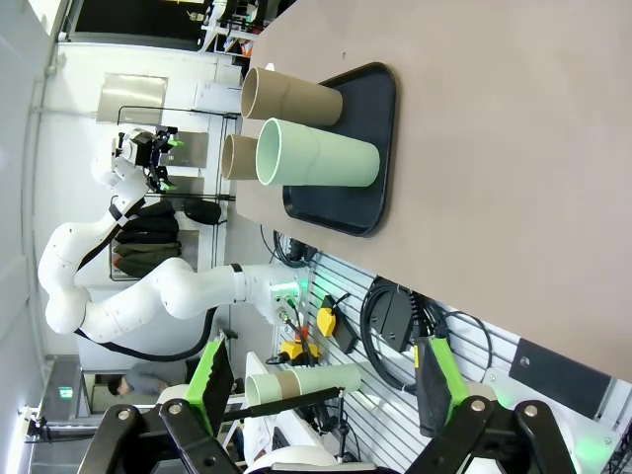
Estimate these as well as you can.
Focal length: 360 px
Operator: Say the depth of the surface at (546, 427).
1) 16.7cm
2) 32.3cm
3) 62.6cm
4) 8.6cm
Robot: 4)
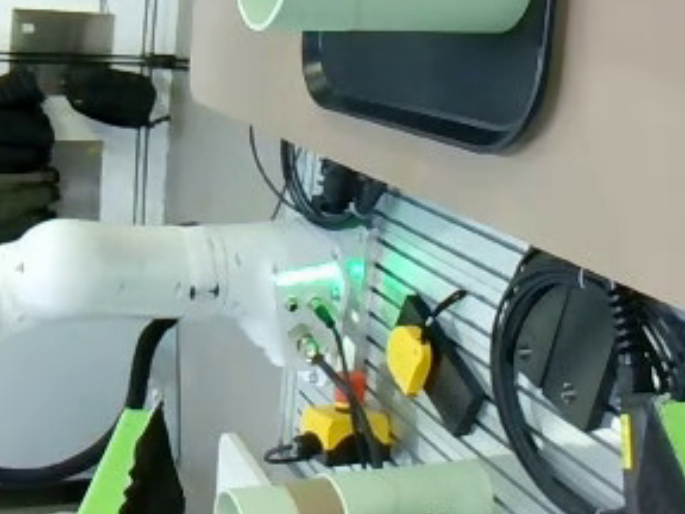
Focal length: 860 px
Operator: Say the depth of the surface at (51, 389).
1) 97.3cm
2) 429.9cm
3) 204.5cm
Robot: 2)
